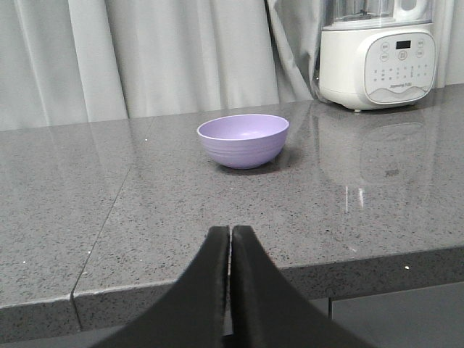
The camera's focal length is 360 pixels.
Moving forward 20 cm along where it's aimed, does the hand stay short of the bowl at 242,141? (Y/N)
Y
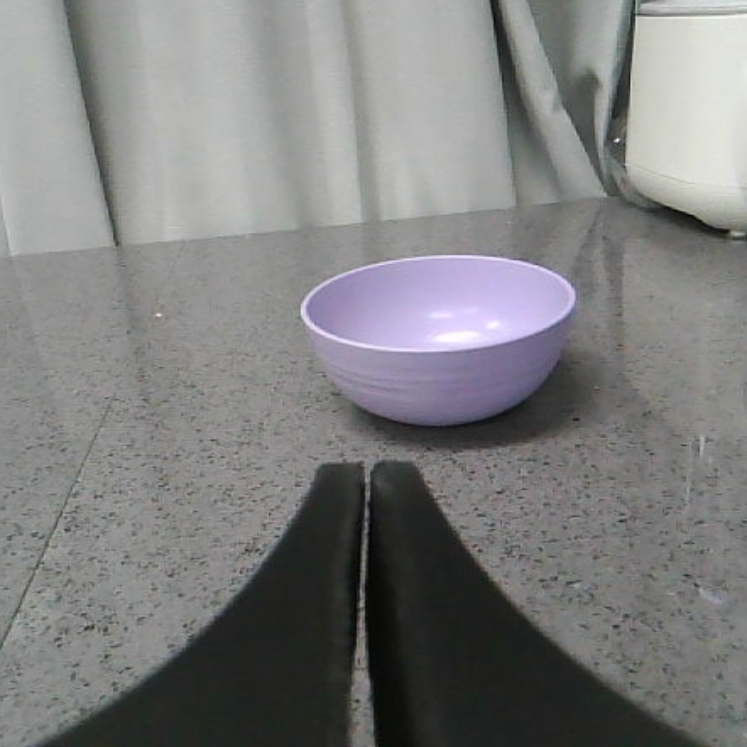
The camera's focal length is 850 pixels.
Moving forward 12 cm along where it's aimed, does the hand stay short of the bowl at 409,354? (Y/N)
Y
